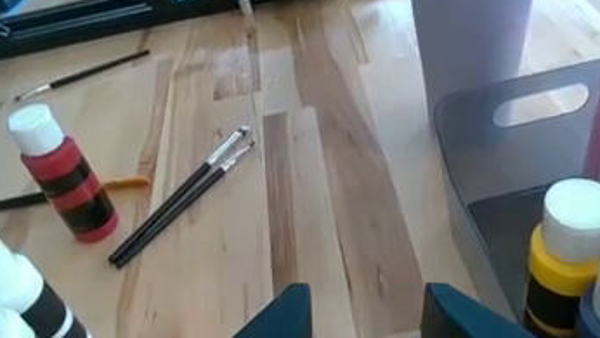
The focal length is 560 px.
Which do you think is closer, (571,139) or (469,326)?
(469,326)

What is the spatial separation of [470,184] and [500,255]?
0.159 feet

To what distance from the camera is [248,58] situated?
546mm

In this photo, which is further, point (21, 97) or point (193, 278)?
point (21, 97)

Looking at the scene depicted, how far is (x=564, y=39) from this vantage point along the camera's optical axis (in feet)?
1.545

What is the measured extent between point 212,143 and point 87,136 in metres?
0.122

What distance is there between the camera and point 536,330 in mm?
230

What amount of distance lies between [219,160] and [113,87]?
18.4cm

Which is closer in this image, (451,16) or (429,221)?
(451,16)

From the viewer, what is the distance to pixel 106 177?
17.61 inches

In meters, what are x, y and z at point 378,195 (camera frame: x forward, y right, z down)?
(0.375, 0.053, 0.018)

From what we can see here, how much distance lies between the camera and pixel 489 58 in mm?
340

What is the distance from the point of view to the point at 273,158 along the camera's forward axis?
425mm

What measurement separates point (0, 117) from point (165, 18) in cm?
20.1

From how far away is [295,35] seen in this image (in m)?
0.564

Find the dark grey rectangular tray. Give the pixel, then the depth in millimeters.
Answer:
(467, 155), 326 millimeters

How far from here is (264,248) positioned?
1.175 ft

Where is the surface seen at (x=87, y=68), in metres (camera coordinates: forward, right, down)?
(0.596, -0.219, -0.103)
